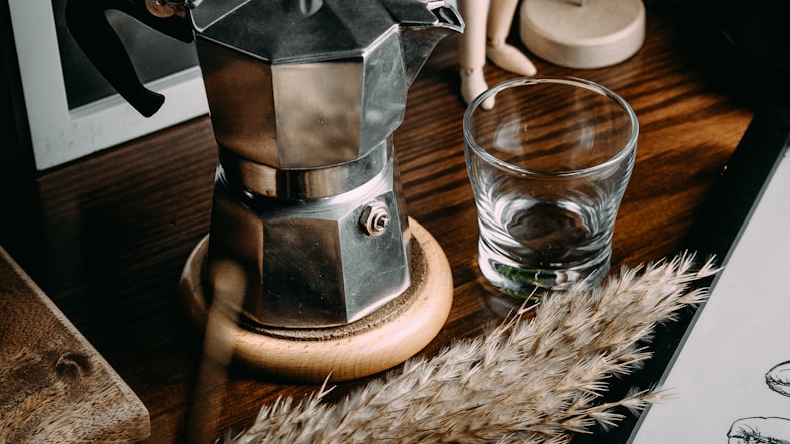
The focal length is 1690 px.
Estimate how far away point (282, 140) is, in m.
0.610
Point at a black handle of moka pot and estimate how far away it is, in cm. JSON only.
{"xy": [106, 39], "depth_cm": 65.3}
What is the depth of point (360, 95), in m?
0.601
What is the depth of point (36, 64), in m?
0.723
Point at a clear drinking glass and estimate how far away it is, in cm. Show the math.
Pixel: (547, 179)
Endpoints: (532, 291), (560, 78)
Apparent size = sqrt((560 - 532)^2 + (291 - 78)^2) = 215 px
True size: about 8.8 cm
Distance from the camera = focal length * true size / apparent size = 1690 * 8.8 / 215 = 69.2 cm
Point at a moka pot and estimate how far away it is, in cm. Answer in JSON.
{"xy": [289, 105], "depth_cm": 60.1}
